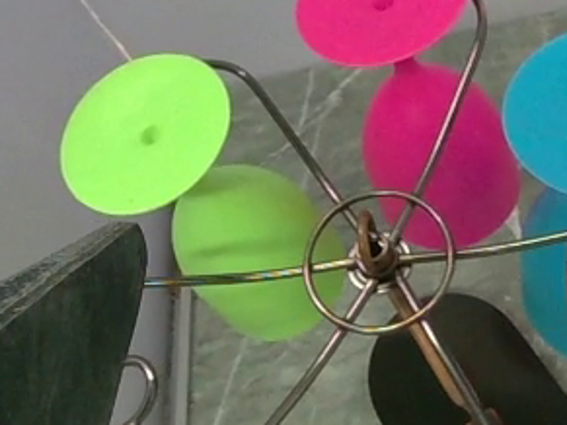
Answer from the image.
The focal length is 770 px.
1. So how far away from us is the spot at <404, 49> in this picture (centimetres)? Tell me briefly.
It's roughly 29.3 cm from the lens.
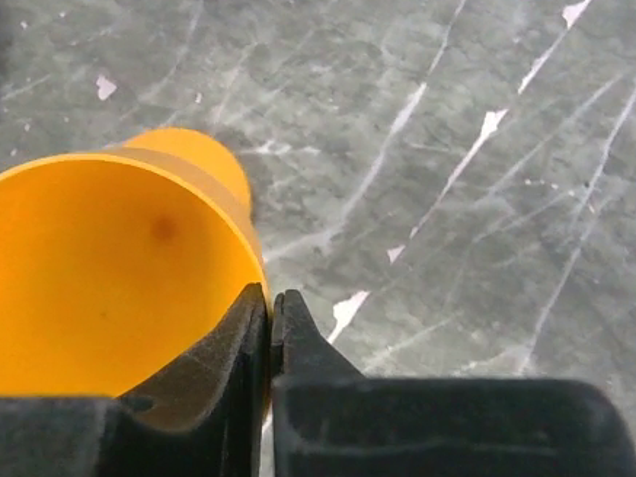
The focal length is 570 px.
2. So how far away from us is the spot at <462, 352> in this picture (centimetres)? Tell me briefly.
It's roughly 28.3 cm from the lens.
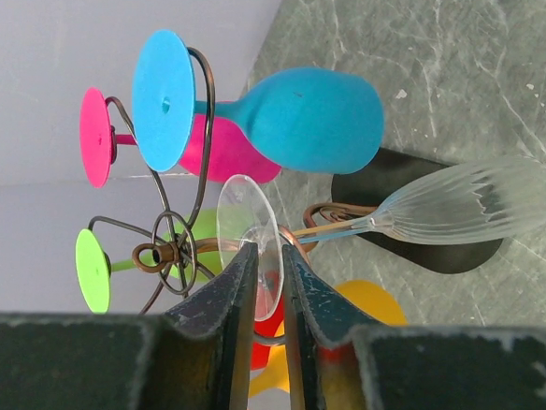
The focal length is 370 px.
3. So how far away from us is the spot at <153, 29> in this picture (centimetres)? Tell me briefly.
It's roughly 50.5 cm from the lens.
